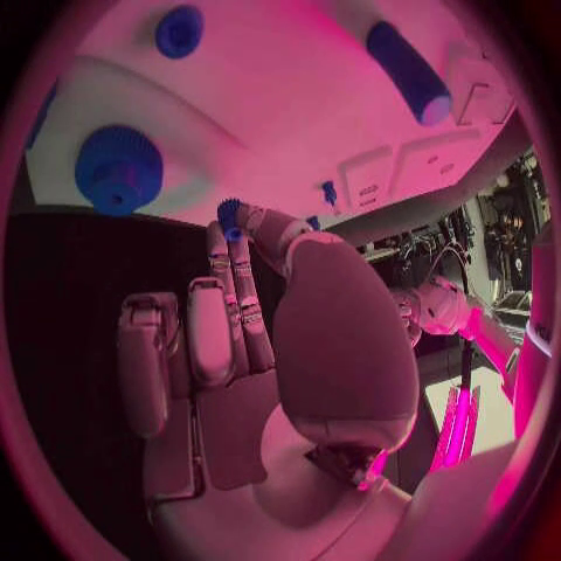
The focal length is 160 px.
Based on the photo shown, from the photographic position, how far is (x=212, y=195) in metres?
0.134

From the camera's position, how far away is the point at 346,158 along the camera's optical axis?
0.386 feet

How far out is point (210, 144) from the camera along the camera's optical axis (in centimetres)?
8.1

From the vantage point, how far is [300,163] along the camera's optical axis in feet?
0.388

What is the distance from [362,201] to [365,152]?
0.295ft

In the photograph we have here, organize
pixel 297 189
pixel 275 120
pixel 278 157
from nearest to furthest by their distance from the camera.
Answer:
pixel 275 120 < pixel 278 157 < pixel 297 189

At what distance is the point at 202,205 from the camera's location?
14.4 centimetres

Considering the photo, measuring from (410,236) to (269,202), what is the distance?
1406 mm

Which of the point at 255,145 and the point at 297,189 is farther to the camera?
the point at 297,189

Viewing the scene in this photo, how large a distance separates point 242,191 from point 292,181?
0.049m

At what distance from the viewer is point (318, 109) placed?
2.74 inches

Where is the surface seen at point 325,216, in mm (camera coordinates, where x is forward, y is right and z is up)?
(242, 80, 83)

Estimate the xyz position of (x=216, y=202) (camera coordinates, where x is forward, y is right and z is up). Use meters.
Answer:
(0.147, -0.060, 0.063)

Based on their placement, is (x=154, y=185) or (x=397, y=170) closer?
(x=154, y=185)

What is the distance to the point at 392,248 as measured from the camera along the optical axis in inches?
50.08

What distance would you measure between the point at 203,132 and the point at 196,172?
34mm

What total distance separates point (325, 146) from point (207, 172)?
92 millimetres

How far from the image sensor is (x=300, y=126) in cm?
8.1

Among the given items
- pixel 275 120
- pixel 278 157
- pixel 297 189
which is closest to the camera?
pixel 275 120

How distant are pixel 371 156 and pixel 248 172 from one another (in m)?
0.111

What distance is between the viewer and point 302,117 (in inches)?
2.92

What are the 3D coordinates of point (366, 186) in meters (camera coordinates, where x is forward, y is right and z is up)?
(0.154, 0.104, 0.087)

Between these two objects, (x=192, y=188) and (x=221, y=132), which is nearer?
(x=221, y=132)
